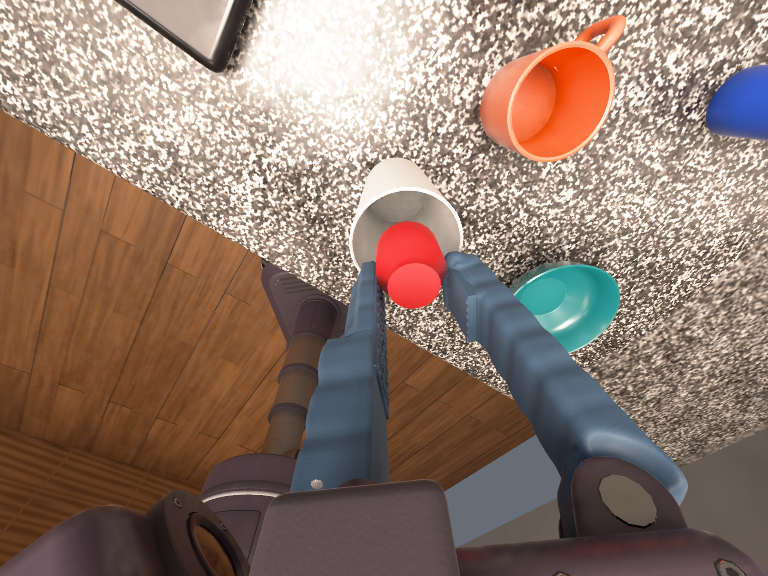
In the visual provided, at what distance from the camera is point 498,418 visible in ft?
6.878

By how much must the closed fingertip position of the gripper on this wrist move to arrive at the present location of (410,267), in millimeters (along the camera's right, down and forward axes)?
(14, -7, -49)

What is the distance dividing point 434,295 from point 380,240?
0.165 feet

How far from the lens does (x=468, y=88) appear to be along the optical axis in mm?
339

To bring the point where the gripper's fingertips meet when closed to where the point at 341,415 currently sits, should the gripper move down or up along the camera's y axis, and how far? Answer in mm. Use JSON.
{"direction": "down", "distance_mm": 44}

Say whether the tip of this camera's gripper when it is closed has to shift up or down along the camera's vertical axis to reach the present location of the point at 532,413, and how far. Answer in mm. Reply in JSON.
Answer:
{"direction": "down", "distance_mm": 51}

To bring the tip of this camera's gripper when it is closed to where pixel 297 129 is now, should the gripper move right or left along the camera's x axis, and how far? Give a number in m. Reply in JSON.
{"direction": "left", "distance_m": 0.099}

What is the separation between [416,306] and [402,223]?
53 mm

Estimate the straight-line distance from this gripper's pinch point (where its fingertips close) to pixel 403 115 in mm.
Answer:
245

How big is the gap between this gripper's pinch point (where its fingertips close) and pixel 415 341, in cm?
34.5

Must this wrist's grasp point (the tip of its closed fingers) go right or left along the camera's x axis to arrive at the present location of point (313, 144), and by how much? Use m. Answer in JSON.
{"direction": "left", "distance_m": 0.082}

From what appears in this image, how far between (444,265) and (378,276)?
1.47 inches

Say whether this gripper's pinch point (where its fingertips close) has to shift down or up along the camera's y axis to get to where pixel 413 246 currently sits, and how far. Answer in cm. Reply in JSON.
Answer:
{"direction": "up", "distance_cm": 1.9}

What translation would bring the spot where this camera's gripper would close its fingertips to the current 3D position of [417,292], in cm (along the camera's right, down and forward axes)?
(1.9, 0.5, -4.1)

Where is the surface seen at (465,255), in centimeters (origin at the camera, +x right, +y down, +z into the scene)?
(4.7, -1.9, 17.9)

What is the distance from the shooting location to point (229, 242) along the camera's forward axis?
138.8 cm

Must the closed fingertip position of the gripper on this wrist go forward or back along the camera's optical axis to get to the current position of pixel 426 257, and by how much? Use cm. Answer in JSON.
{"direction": "back", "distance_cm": 4.2}

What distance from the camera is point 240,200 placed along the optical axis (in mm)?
398

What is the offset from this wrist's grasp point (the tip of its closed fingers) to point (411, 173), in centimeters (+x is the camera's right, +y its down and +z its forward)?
(2.2, -8.3, 2.7)

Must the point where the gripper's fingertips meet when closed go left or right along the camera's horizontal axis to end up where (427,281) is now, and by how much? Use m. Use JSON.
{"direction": "right", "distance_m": 0.024}
